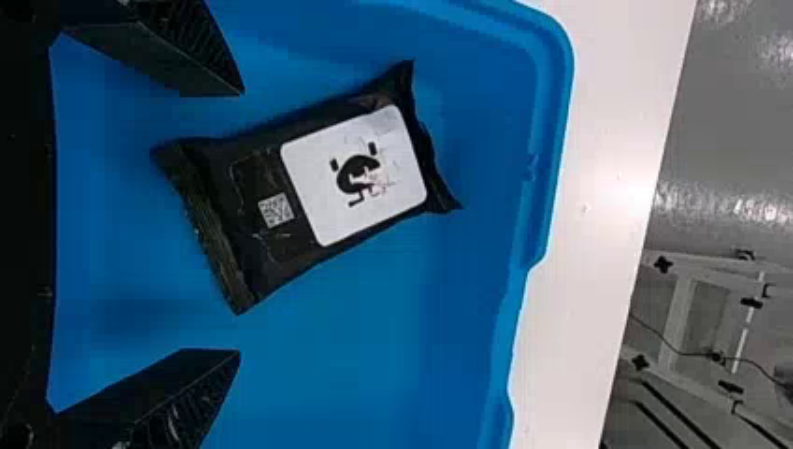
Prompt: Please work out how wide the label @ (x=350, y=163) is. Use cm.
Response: 6.5 centimetres

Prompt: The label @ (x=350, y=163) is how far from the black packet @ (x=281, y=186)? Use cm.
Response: 3.6 centimetres

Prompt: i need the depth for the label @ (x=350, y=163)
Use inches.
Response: 8.2 inches

